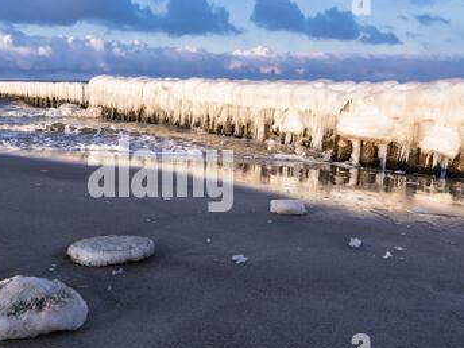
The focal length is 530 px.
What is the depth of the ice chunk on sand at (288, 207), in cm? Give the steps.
Edges: (269, 207), (306, 207)
Physical size ~ 37.4 cm
Apparent size = 306 - 269 = 37 px
Distance from the camera = focal length * physical size / apparent size = 530 * 37.4 / 37 = 535.7 cm
